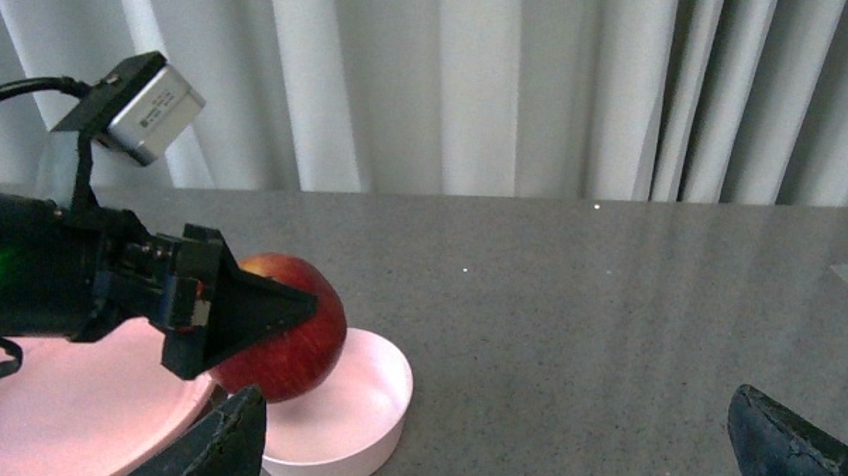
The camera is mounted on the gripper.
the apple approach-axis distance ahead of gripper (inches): 6.9
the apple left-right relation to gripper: left
